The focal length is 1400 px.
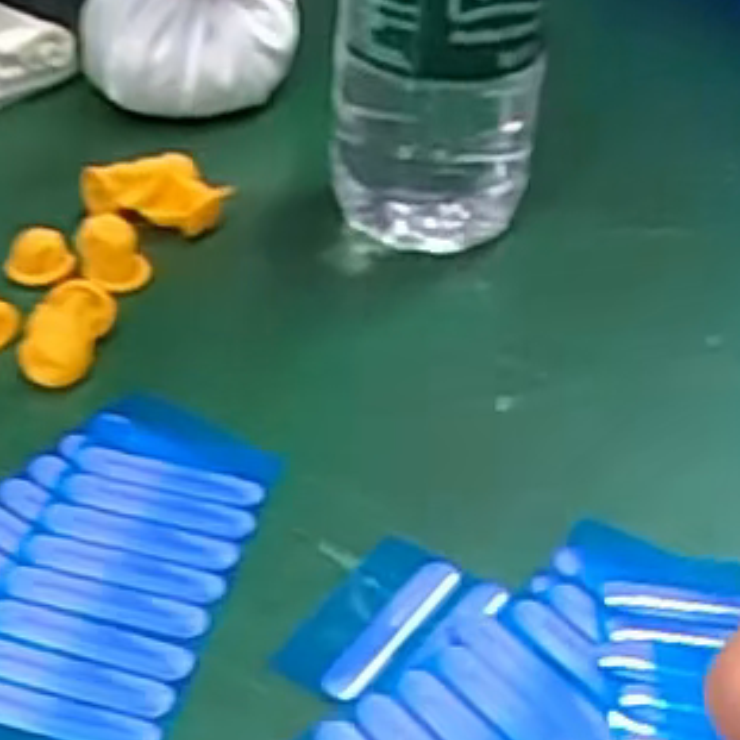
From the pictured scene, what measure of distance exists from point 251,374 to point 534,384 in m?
0.082

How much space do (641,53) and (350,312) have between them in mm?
204

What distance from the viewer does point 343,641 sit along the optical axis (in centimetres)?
33.5

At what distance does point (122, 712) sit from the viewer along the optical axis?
0.312 meters

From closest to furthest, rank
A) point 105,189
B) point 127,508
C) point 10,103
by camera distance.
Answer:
point 127,508 → point 105,189 → point 10,103

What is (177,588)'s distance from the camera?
13.48 inches

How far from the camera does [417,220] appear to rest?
471 millimetres

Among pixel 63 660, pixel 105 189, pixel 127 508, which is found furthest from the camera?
pixel 105 189

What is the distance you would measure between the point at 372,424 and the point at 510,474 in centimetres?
4.0

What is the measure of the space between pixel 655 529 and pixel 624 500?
0.037 feet

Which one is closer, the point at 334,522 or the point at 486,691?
the point at 486,691

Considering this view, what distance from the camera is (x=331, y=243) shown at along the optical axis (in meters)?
0.466

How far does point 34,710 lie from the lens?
1.016 ft

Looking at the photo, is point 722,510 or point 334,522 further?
point 722,510

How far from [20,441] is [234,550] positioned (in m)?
0.076

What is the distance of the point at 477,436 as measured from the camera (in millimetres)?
396

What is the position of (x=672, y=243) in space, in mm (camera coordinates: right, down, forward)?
(99, -41, 480)

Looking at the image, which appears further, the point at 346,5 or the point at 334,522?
the point at 346,5

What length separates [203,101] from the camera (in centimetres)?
51.4

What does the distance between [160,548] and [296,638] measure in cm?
4.5

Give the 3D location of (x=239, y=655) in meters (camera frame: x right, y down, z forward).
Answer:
(-0.031, 0.067, 0.327)

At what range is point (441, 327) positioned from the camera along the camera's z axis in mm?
430

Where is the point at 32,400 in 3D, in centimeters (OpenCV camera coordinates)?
(-9.8, 0.9, 40.0)
